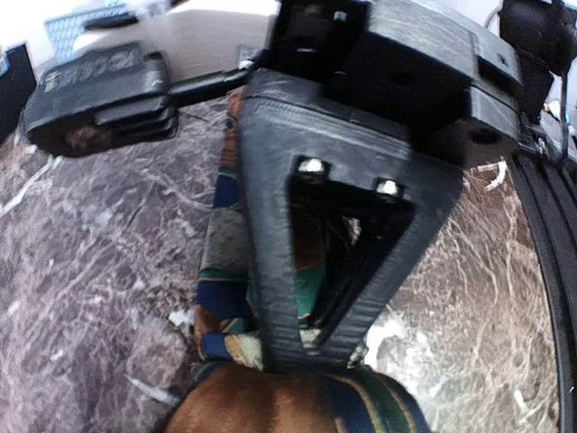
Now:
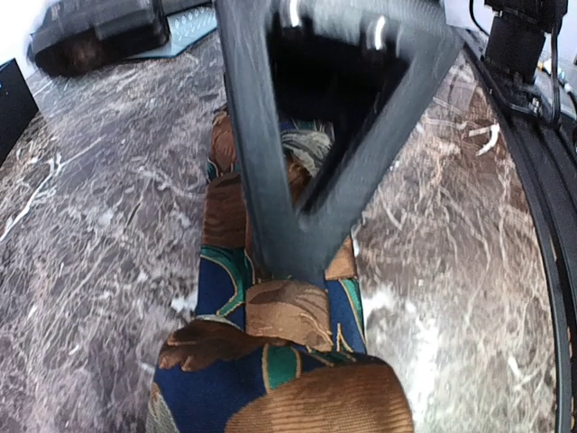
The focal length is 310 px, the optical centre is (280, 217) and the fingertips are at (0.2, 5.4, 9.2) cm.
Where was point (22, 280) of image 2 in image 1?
[7, 273]
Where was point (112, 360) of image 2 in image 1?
[99, 371]
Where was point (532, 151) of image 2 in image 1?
[537, 190]
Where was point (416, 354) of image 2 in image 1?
[426, 384]
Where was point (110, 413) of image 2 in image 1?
[93, 429]
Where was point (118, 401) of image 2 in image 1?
[103, 417]
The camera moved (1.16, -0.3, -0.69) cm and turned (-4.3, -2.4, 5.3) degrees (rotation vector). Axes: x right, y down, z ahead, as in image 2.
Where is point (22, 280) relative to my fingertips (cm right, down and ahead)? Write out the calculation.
Match in image 1: (7, 273)
Lens distortion: noticeable, but triangulation still works here
Without the rotation = (7, 273) rotated by (4.3, 2.4, -5.3) degrees = (37, 271)
Shift in x = 37 - 22 = 15 px
Pixels from centre = 37 - 280 = -243 px
Depth = (focal length * move right - pixels from centre * move ahead) / shift = (310 * 1.16 - (-243) * (-0.69)) / 15 = (359.6 - 167.67) / 15 = 191.93 / 15 = 12.8 cm
Right of the camera ~ -14.3 cm
Down from the camera ~ 3.5 cm
From the fingertips = (right, down, depth) - fingertips = (-14.3, 3.5, 12.8) - (0.2, 5.4, 9.2) = (-14.5, -1.9, 3.6) cm
Would closing now pinch that exact spot? no
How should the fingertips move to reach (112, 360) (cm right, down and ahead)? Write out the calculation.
Match in image 1: (99, 371)
Lens distortion: noticeable, but triangulation still works here
Without the rotation = (99, 371) rotated by (4.3, 2.4, -5.3) degrees = (135, 354)
Shift in x = 135 - 112 = 23 px
Pixels from centre = 135 - 280 = -145 px
Depth = (focal length * move right - pixels from centre * move ahead) / shift = (310 * 1.16 - (-145) * (-0.69)) / 23 = (359.6 - 100.05) / 23 = 259.55 / 23 = 11.3 cm
Right of the camera ~ -7.5 cm
Down from the camera ~ 6.3 cm
From the fingertips = (right, down, depth) - fingertips = (-7.5, 6.3, 11.3) - (0.2, 5.4, 9.2) = (-7.7, 0.9, 2.1) cm
Would closing now pinch that exact spot? no
